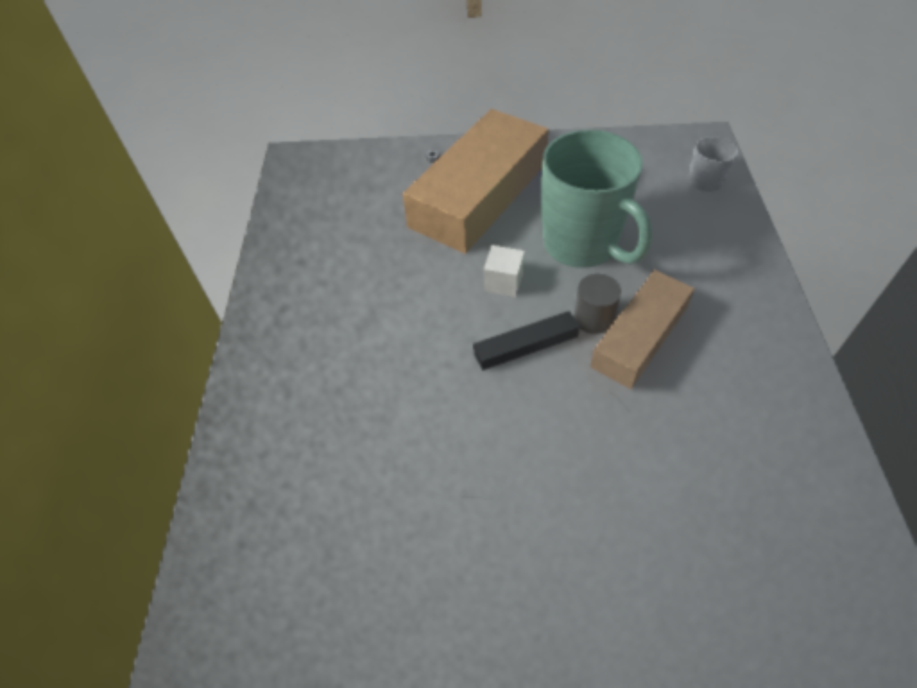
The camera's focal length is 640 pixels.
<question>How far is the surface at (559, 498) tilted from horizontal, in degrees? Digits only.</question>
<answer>0</answer>
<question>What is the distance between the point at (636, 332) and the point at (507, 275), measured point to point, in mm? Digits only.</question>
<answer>119</answer>
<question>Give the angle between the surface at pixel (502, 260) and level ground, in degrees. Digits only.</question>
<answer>0</answer>
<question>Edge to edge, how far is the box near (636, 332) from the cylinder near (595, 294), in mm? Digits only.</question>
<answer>6</answer>
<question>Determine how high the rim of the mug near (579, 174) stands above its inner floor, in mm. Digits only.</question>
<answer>90</answer>
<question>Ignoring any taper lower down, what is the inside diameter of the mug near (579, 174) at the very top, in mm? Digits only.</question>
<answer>78</answer>
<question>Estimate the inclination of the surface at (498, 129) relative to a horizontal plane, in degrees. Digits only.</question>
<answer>0</answer>
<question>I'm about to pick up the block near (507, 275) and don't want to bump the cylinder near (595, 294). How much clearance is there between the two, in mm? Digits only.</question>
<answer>54</answer>
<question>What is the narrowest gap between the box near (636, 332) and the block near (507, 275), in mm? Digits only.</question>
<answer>92</answer>
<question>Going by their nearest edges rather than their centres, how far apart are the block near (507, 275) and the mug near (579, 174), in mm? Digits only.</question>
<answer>31</answer>
